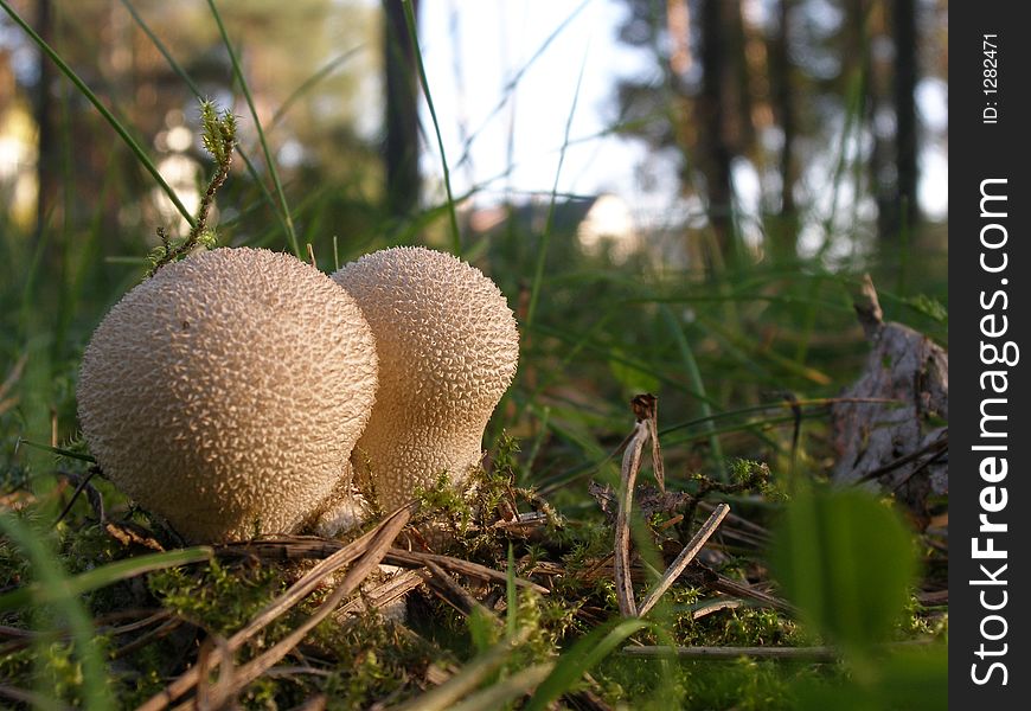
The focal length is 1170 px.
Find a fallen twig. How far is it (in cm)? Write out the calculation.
Position in the image: (332, 600)
Edge pixels: (230, 697), (410, 510)
Size in the image = sqrt((410 - 230)**2 + (697 - 510)**2) = 260 px
Physical size ~ 3.3 cm
Depth = focal length * physical size / size in the image = 1170 * 3.3 / 260 = 14.8 cm
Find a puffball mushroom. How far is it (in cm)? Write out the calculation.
Position in the image: (229, 392)
Edge pixels: (113, 480), (352, 300)
Size in the image = sqrt((352 - 113)**2 + (480 - 300)**2) = 299 px
Physical size ~ 3.8 cm
Depth = focal length * physical size / size in the image = 1170 * 3.8 / 299 = 14.9 cm
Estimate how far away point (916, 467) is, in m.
0.20
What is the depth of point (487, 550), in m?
0.17
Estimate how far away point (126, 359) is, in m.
0.15
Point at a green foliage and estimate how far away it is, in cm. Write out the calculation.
Position in the image: (845, 565)
Edge pixels: (813, 492), (878, 641)
Size in the image = sqrt((878 - 813)**2 + (641 - 492)**2) = 163 px
Physical size ~ 1.5 cm
Depth = focal length * physical size / size in the image = 1170 * 1.5 / 163 = 10.8 cm
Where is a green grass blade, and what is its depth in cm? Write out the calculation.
Position in the image: (550, 207)
Edge pixels: (526, 326), (586, 51)
Size in the image = sqrt((586 - 526)**2 + (326 - 51)**2) = 281 px
Physical size ~ 5.5 cm
Depth = focal length * physical size / size in the image = 1170 * 5.5 / 281 = 22.9 cm
